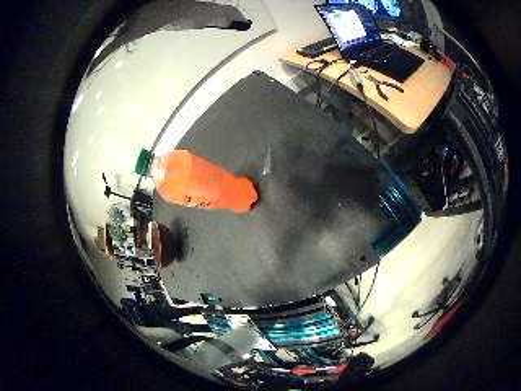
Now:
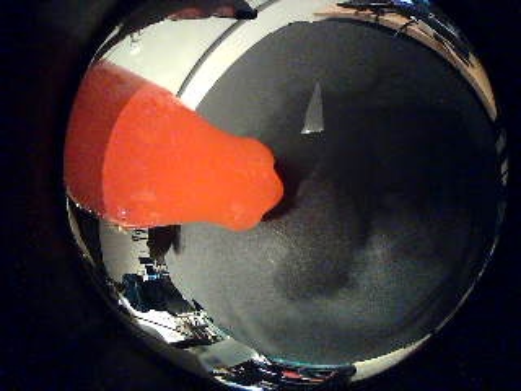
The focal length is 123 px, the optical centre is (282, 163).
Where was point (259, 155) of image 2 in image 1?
[248, 183]
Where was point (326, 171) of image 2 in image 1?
[271, 186]
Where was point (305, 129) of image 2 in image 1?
[264, 172]
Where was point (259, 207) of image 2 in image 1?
[250, 200]
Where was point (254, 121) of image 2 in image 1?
[240, 164]
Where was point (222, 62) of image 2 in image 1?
[204, 102]
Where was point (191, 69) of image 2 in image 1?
[177, 106]
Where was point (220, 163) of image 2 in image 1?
[240, 187]
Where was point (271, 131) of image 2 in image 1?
[250, 170]
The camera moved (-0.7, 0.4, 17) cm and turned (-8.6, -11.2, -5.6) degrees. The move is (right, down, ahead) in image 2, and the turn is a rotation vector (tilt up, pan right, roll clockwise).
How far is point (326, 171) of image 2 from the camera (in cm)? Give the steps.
Same point in image 1: (271, 186)
Lens distortion: small
Without the rotation = (271, 186) rotated by (8.6, 11.2, 5.6) degrees = (294, 167)
Disparity in x = 294 − 326 = -32 px
Pixels from centre = 294 − 282 = 12 px
Depth = (focal length × move right − pixels from centre × move ahead) ÷ disparity = (123 × (-0.7) − 12 × 17) ÷ (-32) = (-86.1 − 204) ÷ (-32) = -290.1 ÷ (-32) = 9.1 cm
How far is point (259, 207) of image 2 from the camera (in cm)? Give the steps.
Same point in image 1: (250, 200)
Lens distortion: small
Without the rotation = (250, 200) rotated by (8.6, 11.2, 5.6) degrees = (273, 178)
Disparity in y = 178 − 207 = -29 px
Pixels from centre = 178 − 163 = 15 px
Depth = (focal length × move down − pixels from centre × move ahead) ÷ disparity = (123 × 0.4 − 15 × 17) ÷ (-29) = (49.2 − 255) ÷ (-29) = -205.8 ÷ (-29) = 7.1 cm
